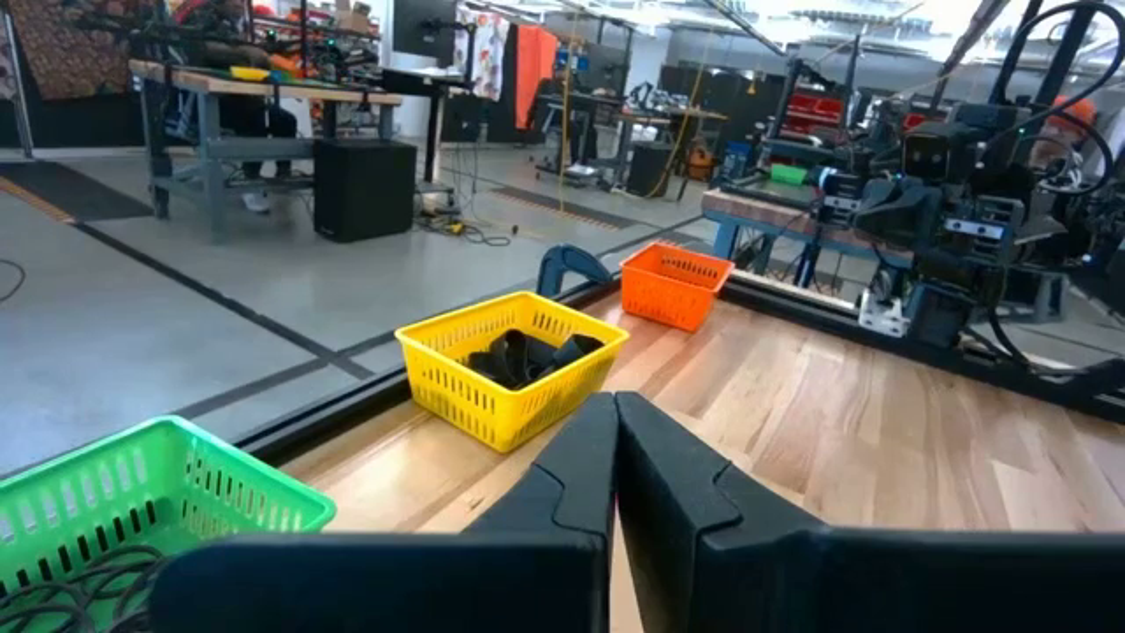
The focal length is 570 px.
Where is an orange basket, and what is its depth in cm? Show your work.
Position in the image: (661, 282)
Edges: (624, 271), (714, 297)
Size in the image = sqrt((714 - 624)^2 + (297 - 271)^2) = 94 px
Real size ≈ 10.2 cm
Depth = focal length * real size / size in the image = 570 * 10.2 / 94 = 61.9 cm
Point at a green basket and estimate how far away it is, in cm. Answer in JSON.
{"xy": [162, 489], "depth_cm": 27.5}
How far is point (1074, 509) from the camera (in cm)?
43.1
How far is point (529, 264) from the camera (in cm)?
359.7
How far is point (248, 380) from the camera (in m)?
1.928
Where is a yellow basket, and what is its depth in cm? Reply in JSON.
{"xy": [498, 414], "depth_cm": 36.2}
